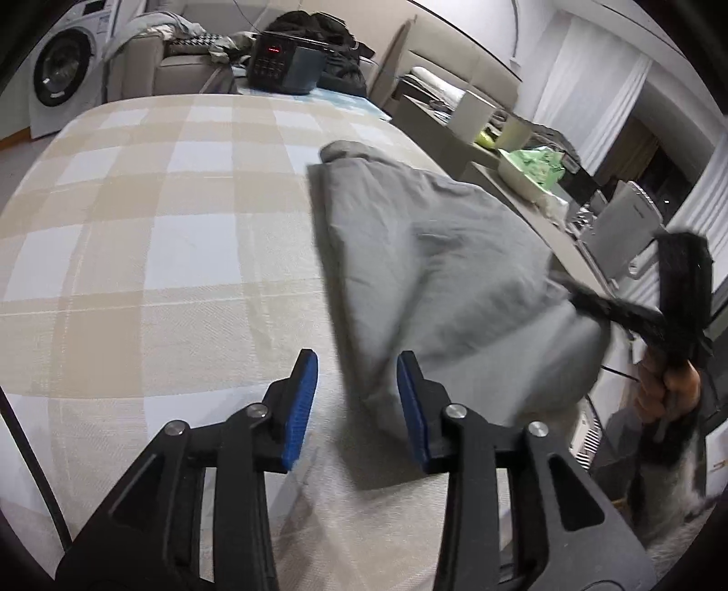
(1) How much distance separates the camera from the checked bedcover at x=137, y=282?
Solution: Seen from the camera, the checked bedcover at x=137, y=282 lies at a depth of 16.0 cm.
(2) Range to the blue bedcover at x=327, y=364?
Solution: This photo doesn't show any blue bedcover.
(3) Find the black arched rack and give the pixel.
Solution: I can't see the black arched rack here.
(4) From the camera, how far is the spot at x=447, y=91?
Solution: Relative to the camera, the spot at x=447, y=91 sits at a depth of 209.6 cm.
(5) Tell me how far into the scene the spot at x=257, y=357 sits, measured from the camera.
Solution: Along the camera's viewing axis, the spot at x=257, y=357 is 17.0 cm out.
